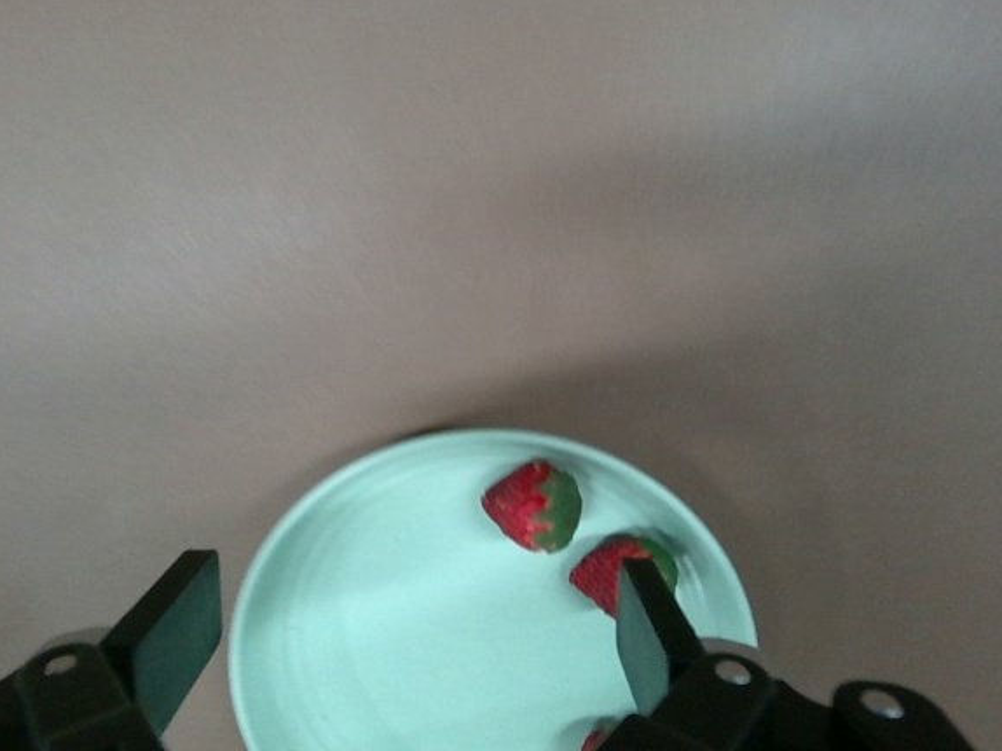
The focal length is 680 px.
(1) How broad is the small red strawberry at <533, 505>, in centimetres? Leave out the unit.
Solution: 3
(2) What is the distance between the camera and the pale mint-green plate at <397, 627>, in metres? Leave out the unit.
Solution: 0.28
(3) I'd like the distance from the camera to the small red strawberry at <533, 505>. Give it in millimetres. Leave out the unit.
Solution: 244
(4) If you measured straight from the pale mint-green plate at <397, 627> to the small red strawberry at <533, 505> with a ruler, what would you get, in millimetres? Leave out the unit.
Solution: 88
